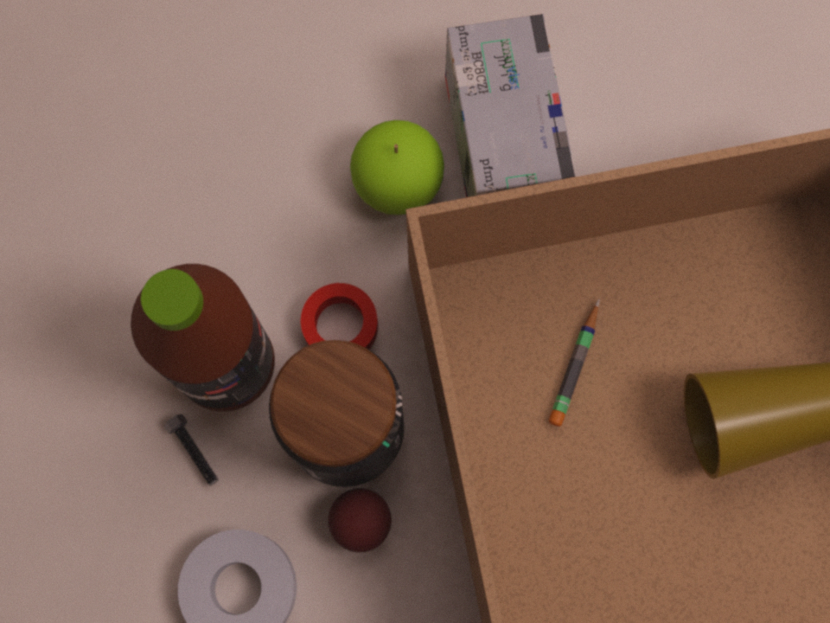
depth to the bolt at (x=191, y=446) ... 75.5cm
the ball at (x=360, y=520) depth from viewpoint ... 71.3cm
lens-to-surface at (x=641, y=620) distance ... 73.4cm
3D distance between the surface at (x=787, y=580) and the bolt at (x=191, y=446) ... 38.8cm
sensor-to-pencil at (x=574, y=369) distance ... 76.3cm
viewer distance to the surface at (x=89, y=91) ... 82.3cm
the surface at (x=732, y=377) to the surface at (x=611, y=104) dist ... 22.0cm
the surface at (x=732, y=377) depth (from camera) ... 71.6cm
